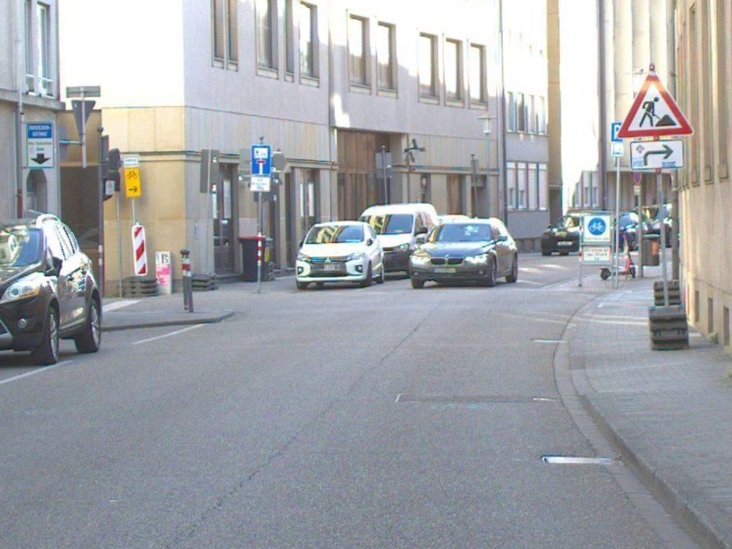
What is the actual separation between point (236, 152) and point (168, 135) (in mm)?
1548

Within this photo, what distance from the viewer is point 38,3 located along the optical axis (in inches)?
1728

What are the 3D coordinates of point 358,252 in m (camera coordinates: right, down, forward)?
(-0.17, -0.49, 60.82)

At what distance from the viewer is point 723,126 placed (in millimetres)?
33059

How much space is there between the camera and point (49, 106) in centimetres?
4400

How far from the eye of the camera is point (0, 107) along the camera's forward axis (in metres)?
41.3

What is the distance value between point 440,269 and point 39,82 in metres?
15.8

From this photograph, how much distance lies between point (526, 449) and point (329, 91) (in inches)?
2062

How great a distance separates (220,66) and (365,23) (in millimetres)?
15402

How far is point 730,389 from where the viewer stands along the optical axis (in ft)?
77.4

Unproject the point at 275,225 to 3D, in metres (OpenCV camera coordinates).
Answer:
(-2.16, -1.14, 65.01)

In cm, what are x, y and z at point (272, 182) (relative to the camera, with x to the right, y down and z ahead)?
(-199, -192, 5759)

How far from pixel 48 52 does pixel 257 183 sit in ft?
65.0

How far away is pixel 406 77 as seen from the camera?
7941 centimetres

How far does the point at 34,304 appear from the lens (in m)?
30.2

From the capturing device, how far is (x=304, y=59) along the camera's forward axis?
6803 centimetres

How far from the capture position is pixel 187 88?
59.1 meters
